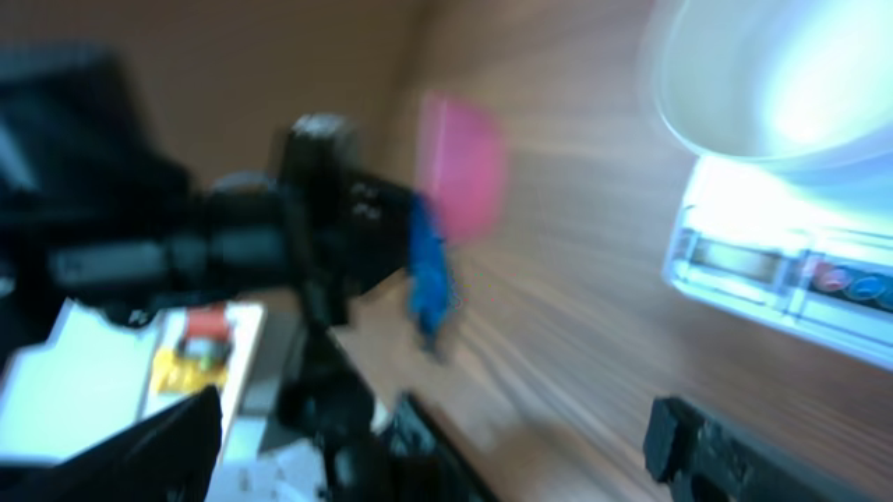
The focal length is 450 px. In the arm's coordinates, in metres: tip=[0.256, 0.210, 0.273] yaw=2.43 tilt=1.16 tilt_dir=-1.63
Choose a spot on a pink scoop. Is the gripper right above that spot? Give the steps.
Pink scoop: pixel (463, 215)
Spot straight below the gripper: (858, 429)
Offset right in the picture ≈ -0.064 m
Offset up in the picture ≈ 0.090 m
Picture right, in the arm's axes = (cos(yaw), sin(yaw)) = (cos(2.43), sin(2.43)) = (-0.757, 0.653)
Picture up, in the arm's axes = (-sin(yaw), cos(yaw)) = (-0.653, -0.757)
Move = offset right · picture right + offset up · picture up = -0.064 · (-0.757, 0.653) + 0.090 · (-0.653, -0.757) = (-0.010, -0.110) m
Goal = tip + move = (0.256, 0.210) + (-0.010, -0.110) = (0.246, 0.100) m
Distance to move = √((-0.010)² + (-0.110)²) = 0.110 m
Lined up (within 0.02 m)? 0.110 ≥ 0.02, so no
